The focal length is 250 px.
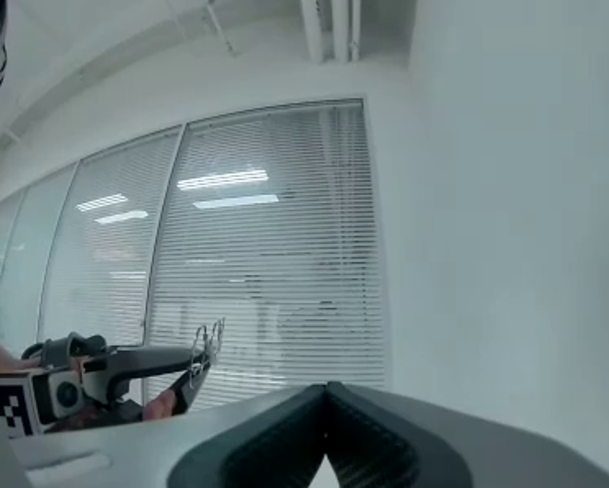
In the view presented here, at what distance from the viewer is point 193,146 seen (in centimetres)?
132.0

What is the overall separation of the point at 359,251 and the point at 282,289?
0.334m

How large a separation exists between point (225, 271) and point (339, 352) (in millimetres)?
577

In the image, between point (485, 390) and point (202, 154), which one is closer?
point (485, 390)

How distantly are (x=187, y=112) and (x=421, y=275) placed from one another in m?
1.612

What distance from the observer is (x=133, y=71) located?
1.869 metres

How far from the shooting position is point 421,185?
92.9cm

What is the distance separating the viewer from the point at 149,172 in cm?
133.6

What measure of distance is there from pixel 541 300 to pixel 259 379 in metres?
0.906

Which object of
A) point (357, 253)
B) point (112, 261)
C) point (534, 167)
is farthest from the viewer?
point (112, 261)

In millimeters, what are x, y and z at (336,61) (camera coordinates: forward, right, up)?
(1305, 175, 1107)

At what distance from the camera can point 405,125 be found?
3.439 ft

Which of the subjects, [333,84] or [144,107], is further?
[144,107]

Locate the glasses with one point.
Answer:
(200, 344)

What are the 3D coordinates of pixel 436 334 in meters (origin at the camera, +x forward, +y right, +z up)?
(0.740, 0.447, -0.309)

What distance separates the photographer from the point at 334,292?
2.970 feet

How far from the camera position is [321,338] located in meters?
0.860

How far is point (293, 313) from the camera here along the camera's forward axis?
2.997 feet
